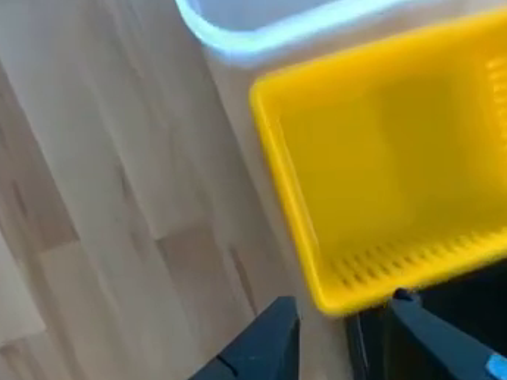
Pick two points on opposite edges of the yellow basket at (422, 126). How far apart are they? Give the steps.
Physical span ~ 12.2 cm
Edges: (399, 36), (468, 269)
Apparent span = sqrt((468 - 399)**2 + (269 - 36)**2) = 243 px
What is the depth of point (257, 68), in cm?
30.7
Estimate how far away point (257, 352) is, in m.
0.074
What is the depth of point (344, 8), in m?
0.288
